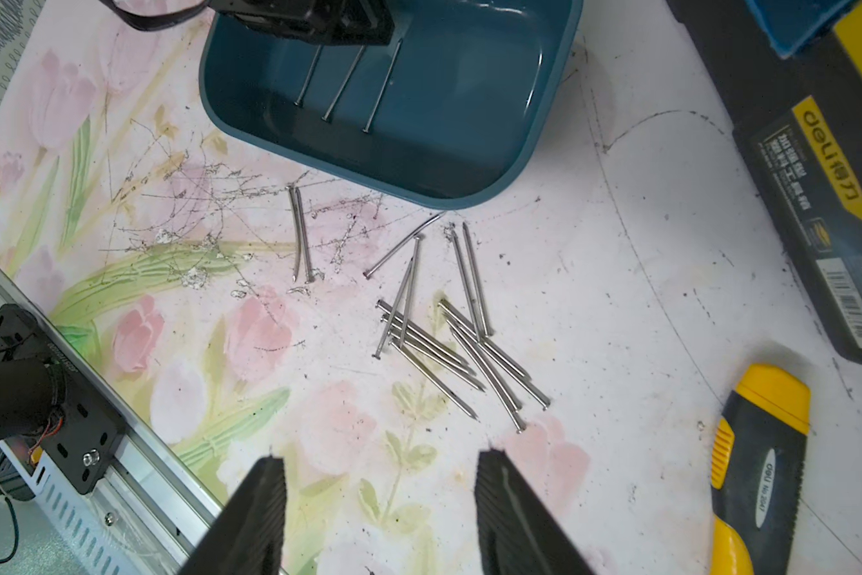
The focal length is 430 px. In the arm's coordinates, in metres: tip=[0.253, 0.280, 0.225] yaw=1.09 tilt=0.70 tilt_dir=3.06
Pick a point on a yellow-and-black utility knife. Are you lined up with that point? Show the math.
Yellow-and-black utility knife: at (762, 428)
Where the gripper would land if lowered vertically: (476, 366)
Gap right in the picture ≈ 0.146 m
Gap up in the picture ≈ -0.021 m
Picture right, in the arm's axes = (cos(yaw), sin(yaw)) = (cos(1.09), sin(1.09)) = (0.462, 0.887)
Picture up, in the arm's axes = (-sin(yaw), cos(yaw)) = (-0.887, 0.462)
Move = gap right × picture right + gap up × picture up = 0.146 × (0.462, 0.887) + (-0.021) × (-0.887, 0.462) = (0.086, 0.120) m
Goal = tip + move = (0.253, 0.280) + (0.086, 0.120) = (0.339, 0.400) m
Length of the move = √(0.086² + 0.120²) = 0.148 m
Lined up (within 0.02 m)? 0.148 ≥ 0.02, so no
